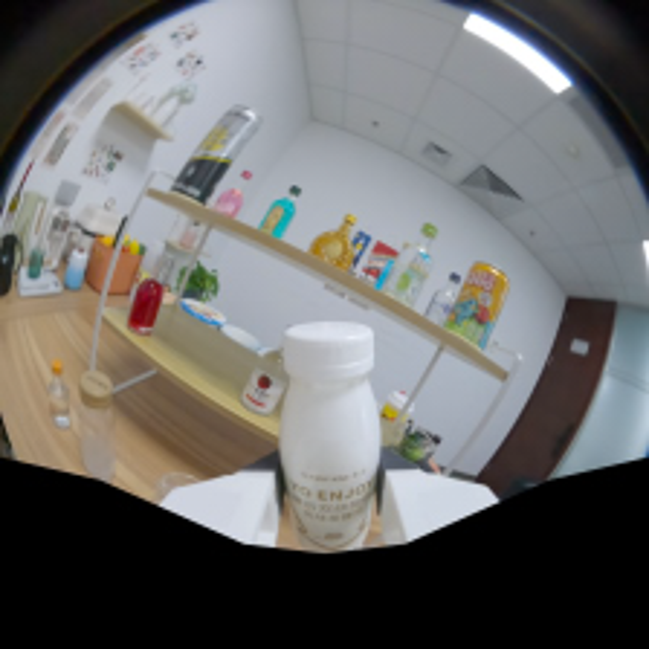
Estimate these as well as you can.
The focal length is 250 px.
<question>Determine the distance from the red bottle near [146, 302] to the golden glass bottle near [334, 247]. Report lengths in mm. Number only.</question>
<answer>259</answer>
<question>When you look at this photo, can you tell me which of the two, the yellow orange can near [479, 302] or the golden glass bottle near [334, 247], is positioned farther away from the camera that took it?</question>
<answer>golden glass bottle</answer>
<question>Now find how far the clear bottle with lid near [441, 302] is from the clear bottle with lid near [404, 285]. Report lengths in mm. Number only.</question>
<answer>133</answer>
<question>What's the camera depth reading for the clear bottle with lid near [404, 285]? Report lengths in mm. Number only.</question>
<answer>235</answer>
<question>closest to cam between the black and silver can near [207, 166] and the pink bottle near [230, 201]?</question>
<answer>black and silver can</answer>
